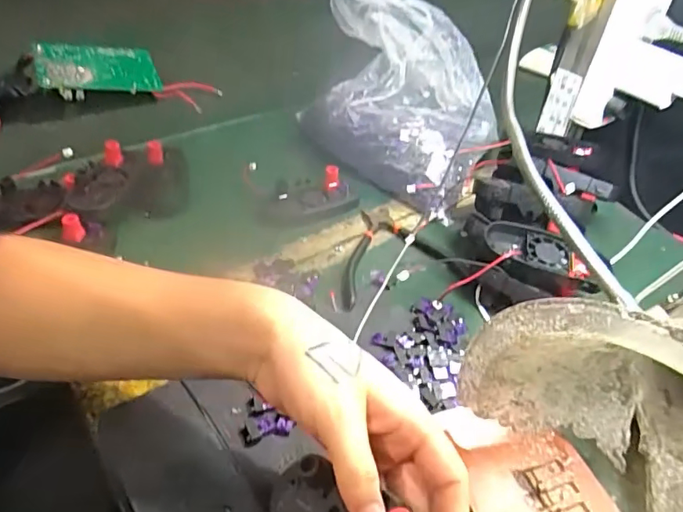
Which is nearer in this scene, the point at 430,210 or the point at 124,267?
the point at 124,267

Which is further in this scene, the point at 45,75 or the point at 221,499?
the point at 45,75

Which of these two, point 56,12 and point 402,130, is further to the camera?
point 56,12

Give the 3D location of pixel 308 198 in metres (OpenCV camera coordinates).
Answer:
(-0.036, -0.063, 0.583)

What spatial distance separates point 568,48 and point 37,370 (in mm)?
572

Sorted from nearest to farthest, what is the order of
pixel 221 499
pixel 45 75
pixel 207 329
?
pixel 207 329 < pixel 221 499 < pixel 45 75

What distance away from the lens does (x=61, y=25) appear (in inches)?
50.09

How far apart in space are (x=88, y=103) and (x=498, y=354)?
663 millimetres

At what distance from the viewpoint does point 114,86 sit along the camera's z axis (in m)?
0.744

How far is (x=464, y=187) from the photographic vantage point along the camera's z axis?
0.562 meters

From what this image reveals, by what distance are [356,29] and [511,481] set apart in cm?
55.0

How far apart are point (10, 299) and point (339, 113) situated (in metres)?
0.404

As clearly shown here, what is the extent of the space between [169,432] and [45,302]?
124 mm

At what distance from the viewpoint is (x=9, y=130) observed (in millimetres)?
697

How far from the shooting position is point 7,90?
0.708 m

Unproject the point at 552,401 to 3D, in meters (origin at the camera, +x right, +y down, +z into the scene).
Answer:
(0.146, 0.101, 0.361)

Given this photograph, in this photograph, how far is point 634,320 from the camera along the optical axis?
0.773 feet

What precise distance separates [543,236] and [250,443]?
0.313 metres

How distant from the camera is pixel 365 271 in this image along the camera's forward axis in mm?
509

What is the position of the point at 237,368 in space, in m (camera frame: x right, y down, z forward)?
(-0.062, 0.067, 0.317)

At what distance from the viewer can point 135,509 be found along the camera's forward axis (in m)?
0.334

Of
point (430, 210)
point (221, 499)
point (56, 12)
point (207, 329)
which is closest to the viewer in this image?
point (207, 329)

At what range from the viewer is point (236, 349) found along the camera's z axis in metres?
0.309
